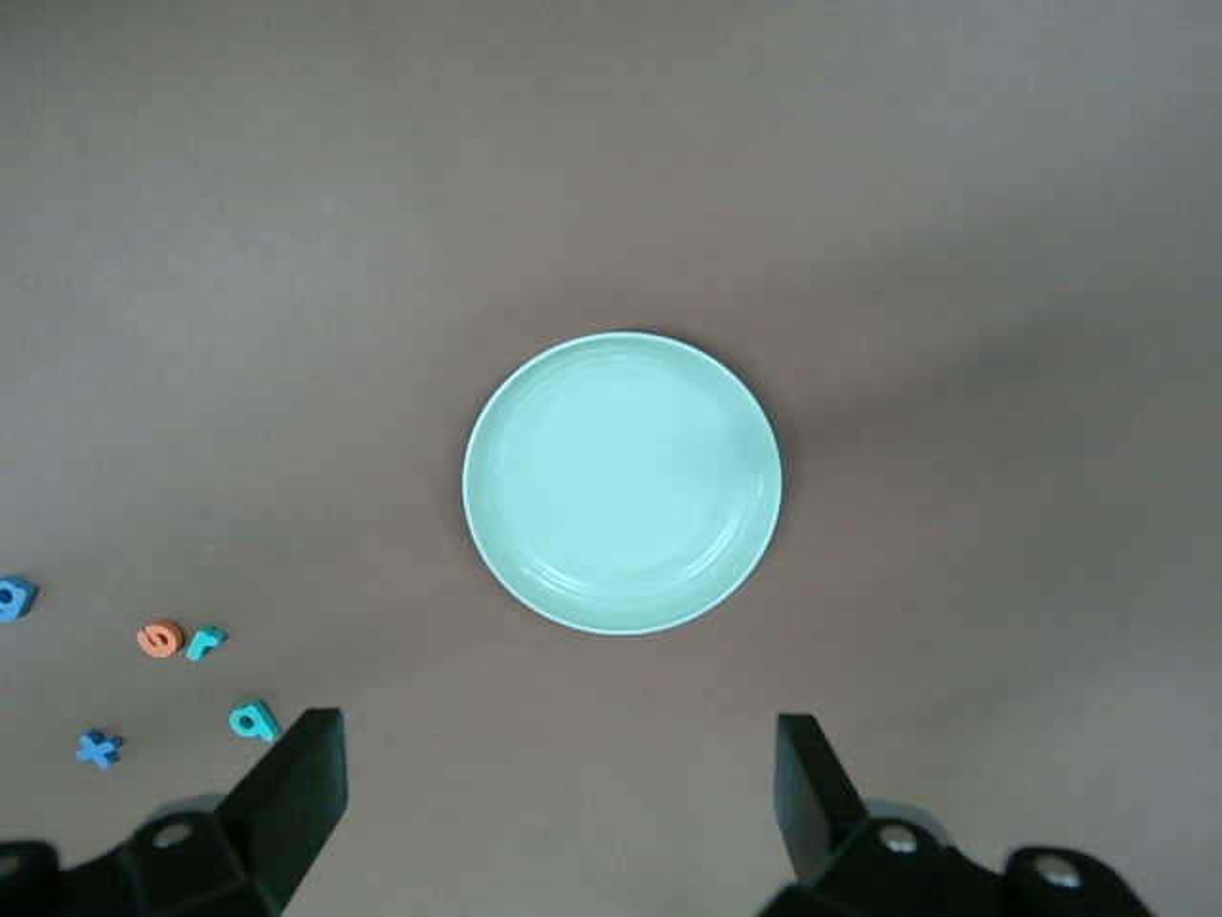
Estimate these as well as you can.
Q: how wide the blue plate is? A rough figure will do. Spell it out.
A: eight inches
